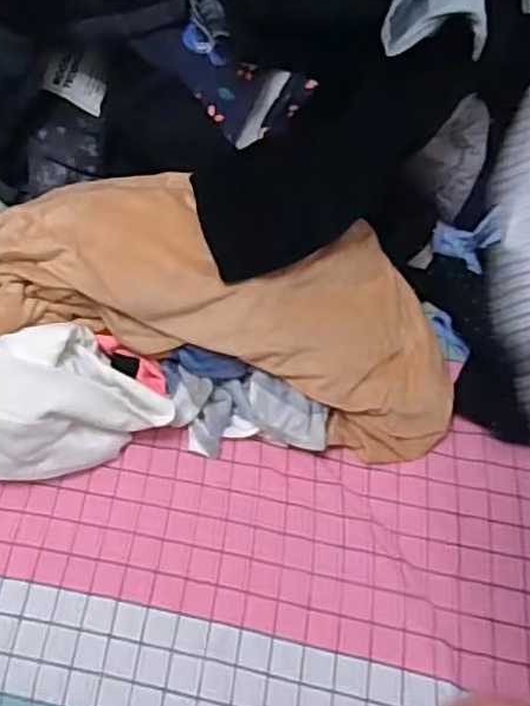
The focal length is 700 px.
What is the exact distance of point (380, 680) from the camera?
0.65 meters

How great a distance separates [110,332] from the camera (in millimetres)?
714

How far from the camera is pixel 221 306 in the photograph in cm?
70.5

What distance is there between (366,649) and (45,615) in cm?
30.0

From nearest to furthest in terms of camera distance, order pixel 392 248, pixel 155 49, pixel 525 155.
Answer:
pixel 525 155 → pixel 155 49 → pixel 392 248

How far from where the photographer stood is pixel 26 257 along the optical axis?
2.308 ft

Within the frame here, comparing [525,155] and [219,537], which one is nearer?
[525,155]

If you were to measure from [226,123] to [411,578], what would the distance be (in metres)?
0.49

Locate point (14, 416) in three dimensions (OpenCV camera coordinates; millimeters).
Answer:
(-245, 62, 662)

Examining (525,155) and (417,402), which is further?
(417,402)

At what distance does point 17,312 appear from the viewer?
2.281 ft

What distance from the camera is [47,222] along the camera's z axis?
2.310ft

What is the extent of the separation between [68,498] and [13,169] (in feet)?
1.28

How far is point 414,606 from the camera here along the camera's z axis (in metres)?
0.69

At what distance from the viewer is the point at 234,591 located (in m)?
0.69

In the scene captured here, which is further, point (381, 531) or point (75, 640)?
point (381, 531)

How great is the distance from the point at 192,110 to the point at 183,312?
0.22 m

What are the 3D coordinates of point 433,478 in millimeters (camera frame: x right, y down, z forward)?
(173, 129, 759)

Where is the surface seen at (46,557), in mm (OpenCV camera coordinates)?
(-218, 202, 686)

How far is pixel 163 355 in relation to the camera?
73.3 centimetres

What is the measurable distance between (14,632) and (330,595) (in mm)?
301

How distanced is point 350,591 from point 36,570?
30.6 cm

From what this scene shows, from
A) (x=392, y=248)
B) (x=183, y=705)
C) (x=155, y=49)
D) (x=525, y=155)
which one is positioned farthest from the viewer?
(x=392, y=248)
